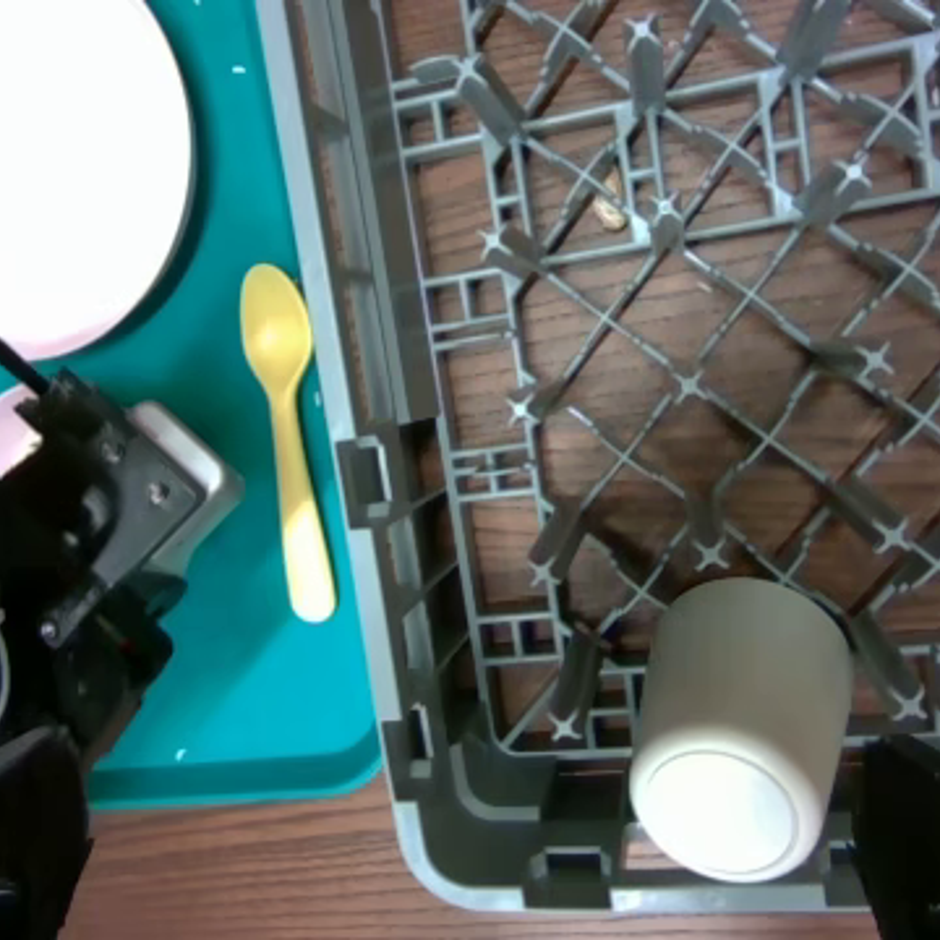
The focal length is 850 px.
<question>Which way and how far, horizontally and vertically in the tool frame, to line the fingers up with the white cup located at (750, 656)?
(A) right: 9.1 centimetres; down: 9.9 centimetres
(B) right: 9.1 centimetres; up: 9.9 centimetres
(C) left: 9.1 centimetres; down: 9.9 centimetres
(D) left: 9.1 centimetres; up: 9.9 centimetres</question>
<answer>(A)</answer>
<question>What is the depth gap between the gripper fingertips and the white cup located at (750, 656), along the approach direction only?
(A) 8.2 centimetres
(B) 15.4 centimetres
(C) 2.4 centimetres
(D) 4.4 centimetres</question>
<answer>(B)</answer>
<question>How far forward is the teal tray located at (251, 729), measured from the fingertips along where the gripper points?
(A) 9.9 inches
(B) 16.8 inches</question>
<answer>(A)</answer>
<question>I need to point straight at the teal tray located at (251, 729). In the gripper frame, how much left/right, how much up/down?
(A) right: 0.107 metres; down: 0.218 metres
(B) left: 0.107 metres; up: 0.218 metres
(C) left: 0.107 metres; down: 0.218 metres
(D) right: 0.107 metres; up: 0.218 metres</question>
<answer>(C)</answer>
